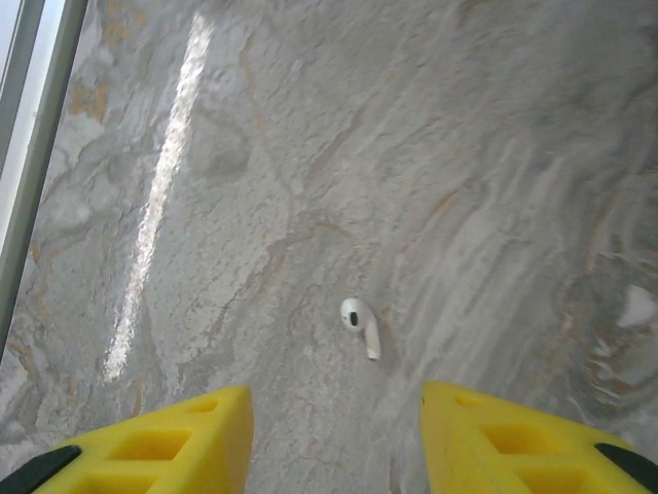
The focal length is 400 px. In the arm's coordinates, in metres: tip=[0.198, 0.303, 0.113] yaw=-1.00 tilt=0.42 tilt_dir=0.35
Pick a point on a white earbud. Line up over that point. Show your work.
White earbud: at (357, 316)
Going straight down, the gripper lands at: (314, 313)
Gap right in the image ≈ 0.018 m
Gap up in the image ≈ 0.002 m
Image right, in the arm's axes = (cos(yaw), sin(yaw)) = (cos(-1.00), sin(-1.00)) = (0.540, -0.841)
Image up, in the arm's axes = (-sin(yaw), cos(yaw)) = (0.841, 0.540)
Move = gap right × image right + gap up × image up = 0.018 × (0.540, -0.841) + 0.002 × (0.841, 0.540) = (0.011, -0.014) m
Target = tip + move = (0.198, 0.303) + (0.011, -0.014) = (0.209, 0.289) m
Length of the move = √(0.011² + (-0.014)²) = 0.018 m
Already lined up (within 0.02 m)? 0.018 < 0.02, so yes
